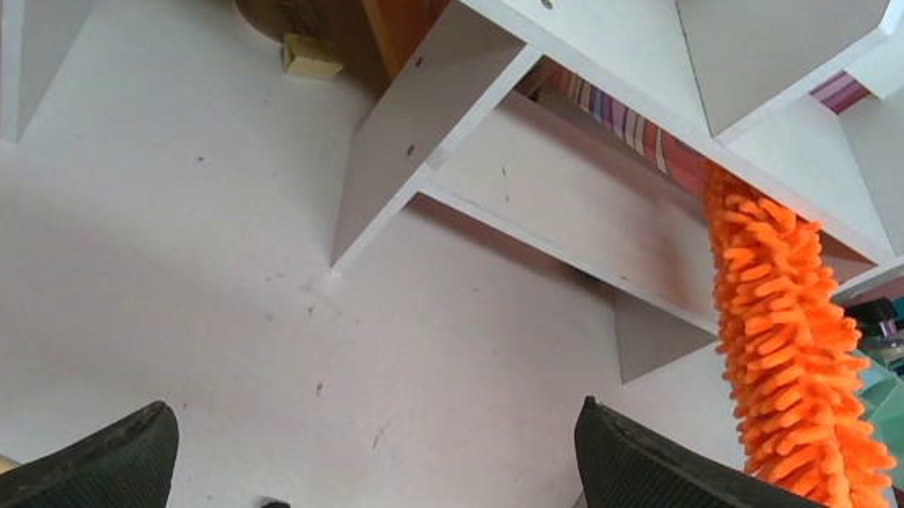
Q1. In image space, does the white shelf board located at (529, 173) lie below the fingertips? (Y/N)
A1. N.

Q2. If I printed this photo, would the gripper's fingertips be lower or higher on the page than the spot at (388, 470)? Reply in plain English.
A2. In the photo, the gripper's fingertips appear higher than the spot at (388, 470).

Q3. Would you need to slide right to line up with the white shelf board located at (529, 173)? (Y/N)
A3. Y.

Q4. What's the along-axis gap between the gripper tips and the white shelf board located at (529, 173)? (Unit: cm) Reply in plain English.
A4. 32.5 cm or so.

